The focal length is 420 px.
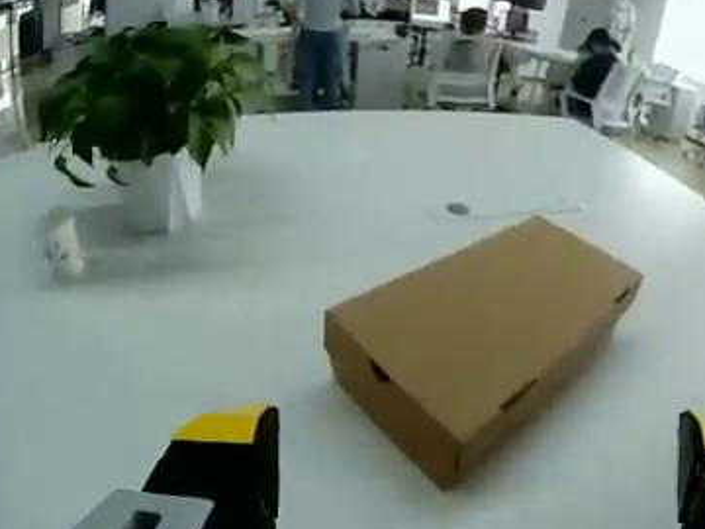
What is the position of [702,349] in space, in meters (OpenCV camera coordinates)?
(0.422, 0.117, 0.374)

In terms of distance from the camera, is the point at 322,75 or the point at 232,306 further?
the point at 322,75

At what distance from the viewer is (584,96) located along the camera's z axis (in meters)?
2.644

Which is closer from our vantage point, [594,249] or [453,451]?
[453,451]

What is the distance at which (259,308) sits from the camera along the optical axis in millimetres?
472

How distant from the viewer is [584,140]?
1032 millimetres

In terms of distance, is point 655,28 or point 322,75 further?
point 655,28

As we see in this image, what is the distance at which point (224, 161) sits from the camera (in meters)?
0.814

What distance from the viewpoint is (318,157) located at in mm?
828

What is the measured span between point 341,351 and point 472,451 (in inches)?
5.18

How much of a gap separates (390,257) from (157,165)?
350 millimetres

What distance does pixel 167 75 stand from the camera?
0.387 meters

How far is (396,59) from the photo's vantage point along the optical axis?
9.855 ft

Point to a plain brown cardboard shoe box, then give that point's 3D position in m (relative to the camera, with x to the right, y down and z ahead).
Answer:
(484, 343), at (0.099, 0.062, 0.305)

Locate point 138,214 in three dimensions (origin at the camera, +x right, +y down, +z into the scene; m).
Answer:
(-0.332, -0.067, 0.569)

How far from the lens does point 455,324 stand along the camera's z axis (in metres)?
0.324

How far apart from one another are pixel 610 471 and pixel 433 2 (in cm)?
371.2

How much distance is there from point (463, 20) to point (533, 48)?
5.521 feet

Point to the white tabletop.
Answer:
[4,375]
